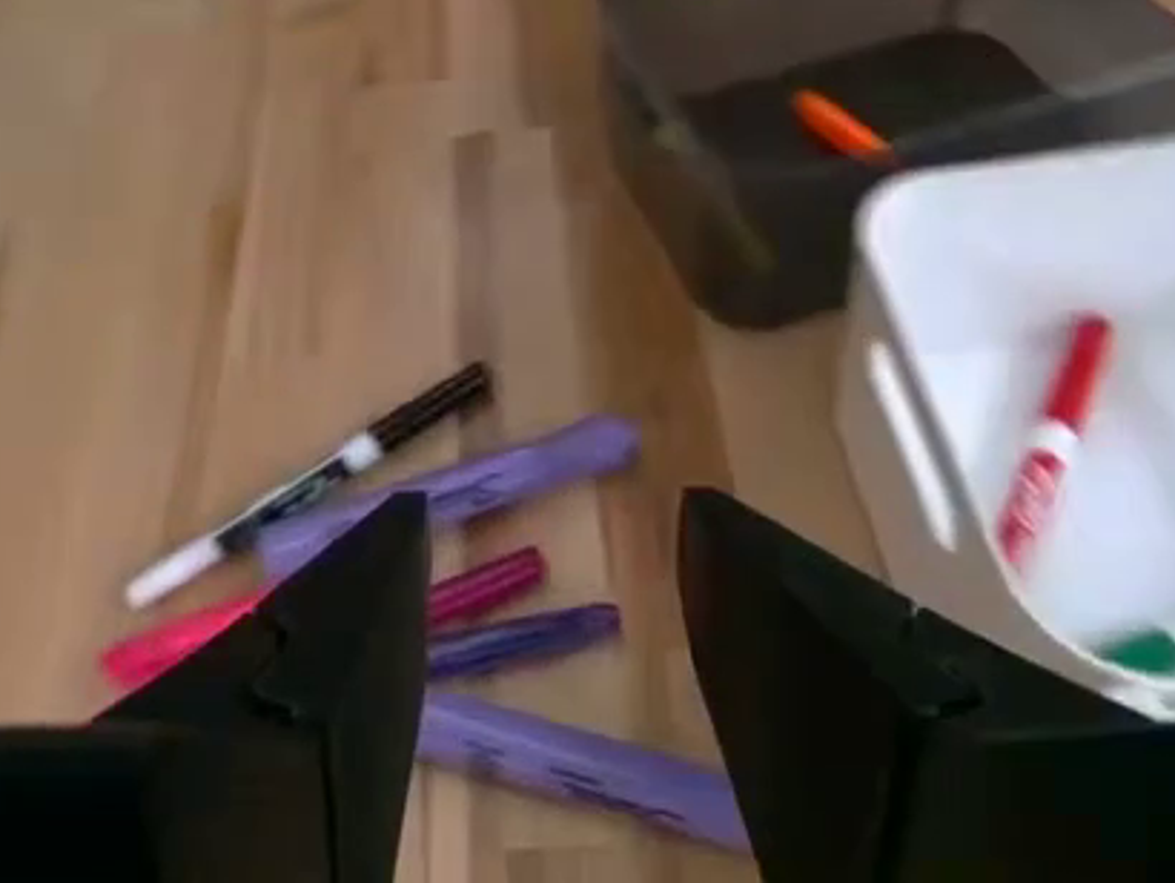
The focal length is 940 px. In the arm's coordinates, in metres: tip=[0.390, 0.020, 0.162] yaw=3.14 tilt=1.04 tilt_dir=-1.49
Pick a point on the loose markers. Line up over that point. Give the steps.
Loose markers: pixel (543, 637)
Where the gripper would land: (611, 843)
Offset right in the picture ≈ -0.014 m
Offset up in the picture ≈ 0.053 m
Picture right, in the arm's axes = (cos(yaw), sin(yaw)) = (cos(3.14), sin(3.14)) = (-1.000, 0.002)
Picture up, in the arm's axes = (-sin(yaw), cos(yaw)) = (-0.002, -1.000)
Move = offset right * picture right + offset up * picture up = -0.014 * (-1.000, 0.002) + 0.053 * (-0.002, -1.000) = (0.014, -0.053) m
Target = tip + move = (0.390, 0.020) + (0.014, -0.053) = (0.404, -0.033) m
Distance to move = sqrt(0.014^2 + (-0.053)^2) = 0.055 m
Lined up already (within 0.02 m)? 0.055 >= 0.02, so no
